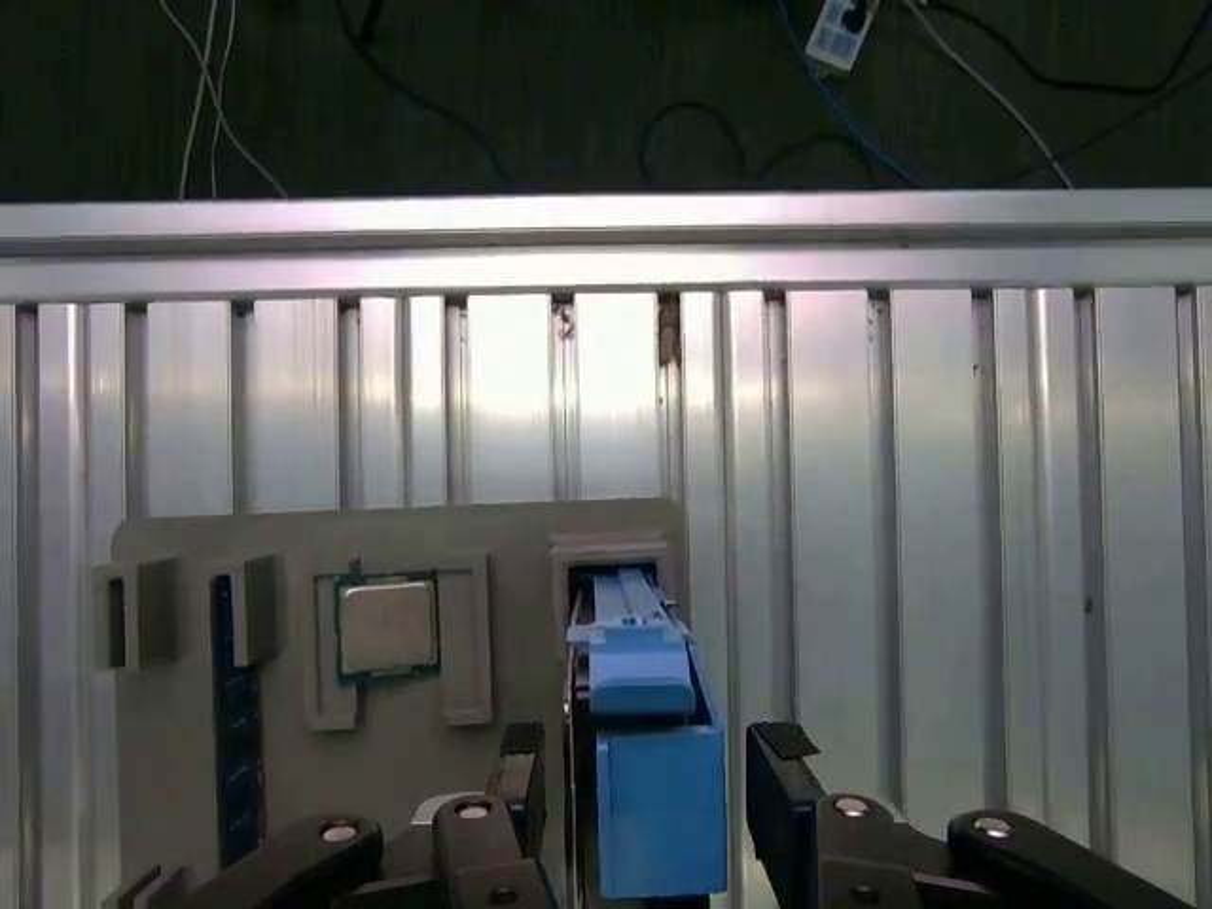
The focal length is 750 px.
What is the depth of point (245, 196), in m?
1.125
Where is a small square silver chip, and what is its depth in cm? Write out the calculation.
Position in the image: (385, 616)
Opposite edges: (388, 578), (388, 675)
Span in pixels = 675 - 578 = 97 px
True span ≈ 3.3 cm
Depth = focal length × true span / span in pixels = 750 × 3.3 / 97 = 25.5 cm
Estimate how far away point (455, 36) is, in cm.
112.8
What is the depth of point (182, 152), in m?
1.125
